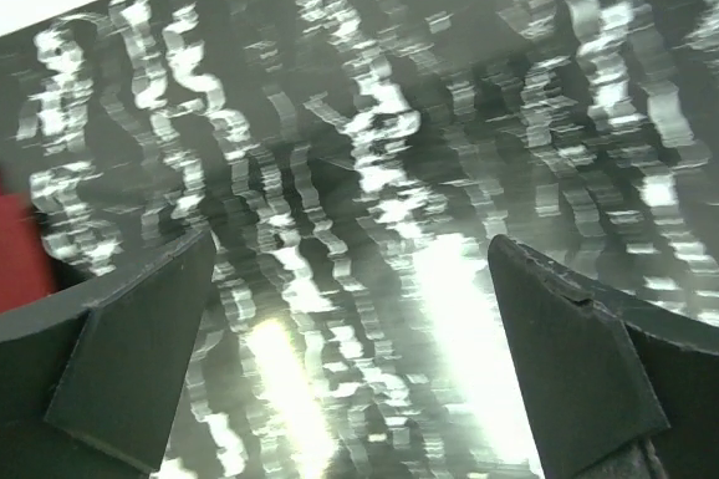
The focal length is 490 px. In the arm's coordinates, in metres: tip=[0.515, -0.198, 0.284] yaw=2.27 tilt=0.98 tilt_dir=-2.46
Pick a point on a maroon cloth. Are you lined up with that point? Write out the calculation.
Maroon cloth: at (1, 260)
Going straight down, the gripper lands at: (343, 241)
Gap right in the image ≈ -0.275 m
Gap up in the image ≈ -0.018 m
Image right, in the arm's axes = (cos(yaw), sin(yaw)) = (cos(2.27), sin(2.27)) = (-0.644, 0.765)
Image up, in the arm's axes = (-sin(yaw), cos(yaw)) = (-0.765, -0.644)
Move = gap right × image right + gap up × image up = -0.275 × (-0.644, 0.765) + (-0.018) × (-0.765, -0.644) = (0.191, -0.199) m
Goal = tip + move = (0.515, -0.198) + (0.191, -0.199) = (0.706, -0.397) m
Length of the move = √(0.191² + (-0.199)²) = 0.276 m
Lined up (within 0.02 m)? 0.276 ≥ 0.02, so no
